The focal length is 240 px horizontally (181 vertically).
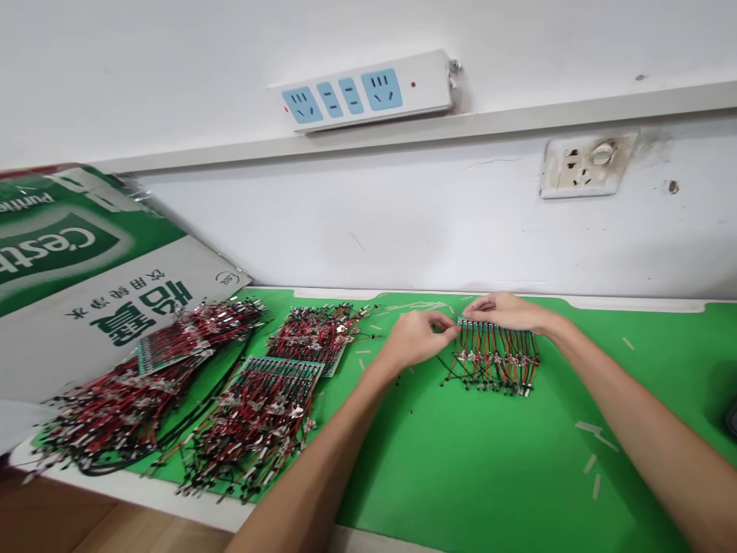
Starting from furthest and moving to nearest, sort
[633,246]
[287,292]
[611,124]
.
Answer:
[287,292] > [633,246] > [611,124]

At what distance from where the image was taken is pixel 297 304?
558 mm

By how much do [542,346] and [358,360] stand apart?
0.275m

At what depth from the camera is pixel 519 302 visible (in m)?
0.276

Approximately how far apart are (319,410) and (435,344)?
0.616 ft

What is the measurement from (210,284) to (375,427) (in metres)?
0.514

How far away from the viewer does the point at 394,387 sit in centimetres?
33.5

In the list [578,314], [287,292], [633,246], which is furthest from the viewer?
[287,292]

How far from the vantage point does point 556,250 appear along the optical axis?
0.314 meters

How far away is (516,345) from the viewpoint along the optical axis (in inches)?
11.79

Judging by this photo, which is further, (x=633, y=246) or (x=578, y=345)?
(x=633, y=246)

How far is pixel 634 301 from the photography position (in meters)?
0.290

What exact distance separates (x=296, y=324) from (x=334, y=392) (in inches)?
6.52

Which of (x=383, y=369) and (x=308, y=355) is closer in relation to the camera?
(x=383, y=369)

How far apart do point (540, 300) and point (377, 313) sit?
0.294m

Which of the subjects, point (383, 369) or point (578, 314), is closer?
point (383, 369)

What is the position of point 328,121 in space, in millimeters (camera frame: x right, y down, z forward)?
(-39, -217, 278)

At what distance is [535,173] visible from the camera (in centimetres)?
24.6

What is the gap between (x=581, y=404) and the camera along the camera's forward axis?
22.1cm

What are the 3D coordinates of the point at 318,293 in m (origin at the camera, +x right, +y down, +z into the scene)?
(-0.099, 0.048, 0.583)

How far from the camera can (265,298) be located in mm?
617

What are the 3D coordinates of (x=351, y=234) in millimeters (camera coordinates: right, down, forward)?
(-26, -97, 454)

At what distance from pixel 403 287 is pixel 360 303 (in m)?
0.094
